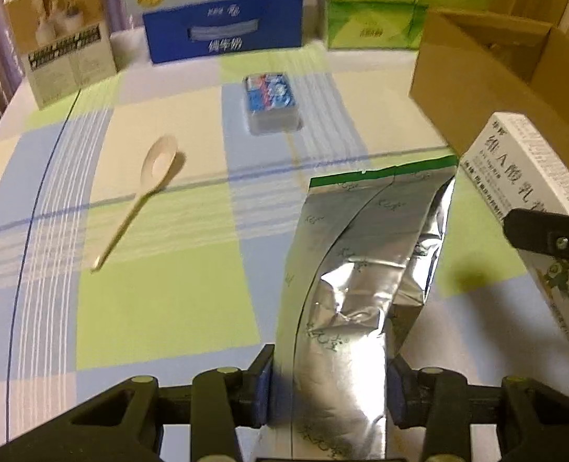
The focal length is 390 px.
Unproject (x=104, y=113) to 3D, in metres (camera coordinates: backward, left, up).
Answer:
(-0.453, 0.236, 0.154)

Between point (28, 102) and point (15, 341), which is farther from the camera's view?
point (28, 102)

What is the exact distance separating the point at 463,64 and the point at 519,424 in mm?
363

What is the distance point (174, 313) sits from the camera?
28.4 centimetres

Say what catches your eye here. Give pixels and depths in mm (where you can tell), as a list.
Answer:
- pale wooden spoon (146, 186): 365 mm
- checked green-and-blue tablecloth (136, 322): 280 mm
- small blue-labelled clear packet (272, 100)

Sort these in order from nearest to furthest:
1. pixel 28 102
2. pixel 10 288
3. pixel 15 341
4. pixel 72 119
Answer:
pixel 15 341, pixel 10 288, pixel 72 119, pixel 28 102

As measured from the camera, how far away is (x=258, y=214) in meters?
0.344

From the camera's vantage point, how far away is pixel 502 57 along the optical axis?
1.380 ft

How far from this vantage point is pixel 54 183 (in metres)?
0.379

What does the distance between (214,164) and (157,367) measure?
0.208 metres

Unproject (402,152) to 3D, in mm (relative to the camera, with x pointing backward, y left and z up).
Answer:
(-395, -123, 84)

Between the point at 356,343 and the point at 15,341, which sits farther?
the point at 15,341

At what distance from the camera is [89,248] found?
32.5cm

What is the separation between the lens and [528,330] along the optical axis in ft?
0.861

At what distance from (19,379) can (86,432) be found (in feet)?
0.865

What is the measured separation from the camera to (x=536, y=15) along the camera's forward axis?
738 mm

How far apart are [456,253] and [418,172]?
198 millimetres

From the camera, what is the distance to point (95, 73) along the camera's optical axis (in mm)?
490
